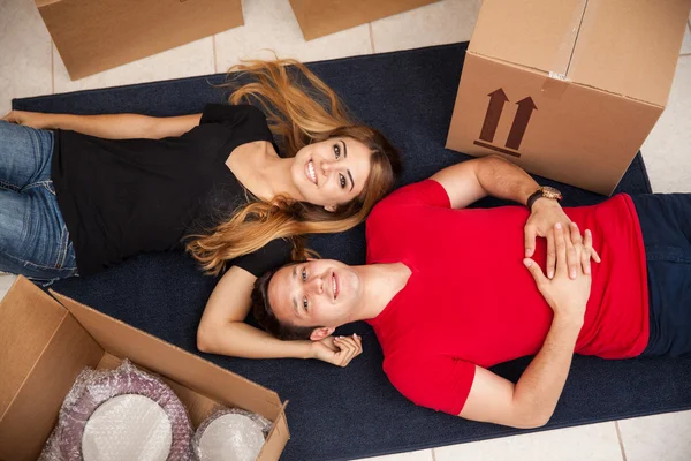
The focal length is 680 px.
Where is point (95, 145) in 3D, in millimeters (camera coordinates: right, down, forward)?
(-754, -255, 2061)

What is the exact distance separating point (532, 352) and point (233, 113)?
3.77ft

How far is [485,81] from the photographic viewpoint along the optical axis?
1.93 meters

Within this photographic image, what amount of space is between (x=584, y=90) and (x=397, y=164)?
0.60 m

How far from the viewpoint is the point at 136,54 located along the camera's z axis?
2.55 meters

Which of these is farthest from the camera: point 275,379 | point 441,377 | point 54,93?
point 54,93

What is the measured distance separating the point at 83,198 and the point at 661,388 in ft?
6.01

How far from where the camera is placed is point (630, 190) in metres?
2.33

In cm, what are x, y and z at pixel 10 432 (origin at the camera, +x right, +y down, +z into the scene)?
(-84, 51, 172)

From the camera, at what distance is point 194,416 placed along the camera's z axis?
2012mm

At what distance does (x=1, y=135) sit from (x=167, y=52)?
0.79 meters

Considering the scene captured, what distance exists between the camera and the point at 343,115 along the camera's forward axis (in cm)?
239

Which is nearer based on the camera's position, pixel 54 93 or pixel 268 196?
pixel 268 196

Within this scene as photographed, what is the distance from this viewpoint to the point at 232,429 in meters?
1.89

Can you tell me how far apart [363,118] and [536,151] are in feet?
2.09

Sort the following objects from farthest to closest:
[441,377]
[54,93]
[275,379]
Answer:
1. [54,93]
2. [275,379]
3. [441,377]

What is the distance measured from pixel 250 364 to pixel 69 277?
672 millimetres

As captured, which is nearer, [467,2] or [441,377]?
[441,377]

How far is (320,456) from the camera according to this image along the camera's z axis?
205 cm

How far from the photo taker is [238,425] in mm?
1894

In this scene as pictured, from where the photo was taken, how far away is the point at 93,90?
253 cm

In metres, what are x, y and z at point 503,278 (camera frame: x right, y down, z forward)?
(0.42, 0.13, 1.82)
